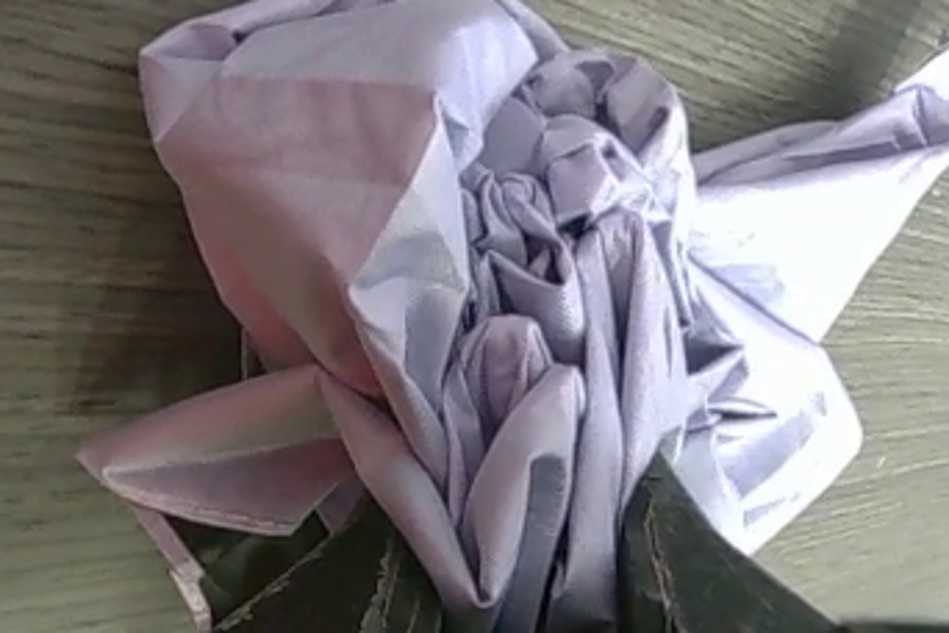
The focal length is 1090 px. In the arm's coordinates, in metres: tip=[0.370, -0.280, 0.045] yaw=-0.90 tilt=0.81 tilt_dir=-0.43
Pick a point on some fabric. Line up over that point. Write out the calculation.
Fabric: at (489, 279)
Going straight down, the gripper lands at: (386, 370)
Offset right in the picture ~ -0.015 m, after correcting for the viewing angle (in raw pixels, the point is right of the landing spot)
Offset up in the picture ~ 0.039 m
Picture right, in the arm's axes = (cos(yaw), sin(yaw)) = (cos(-0.90), sin(-0.90)) = (0.622, -0.783)
Picture up, in the arm's axes = (-sin(yaw), cos(yaw)) = (0.783, 0.622)
Move = offset right * picture right + offset up * picture up = -0.015 * (0.622, -0.783) + 0.039 * (0.783, 0.622) = (0.021, 0.036) m
Target = tip + move = (0.370, -0.280) + (0.021, 0.036) = (0.391, -0.244) m
Length of the move = sqrt(0.021**2 + 0.036**2) = 0.042 m
Lined up before the move (within 0.02 m)? 0.042 >= 0.02, so no
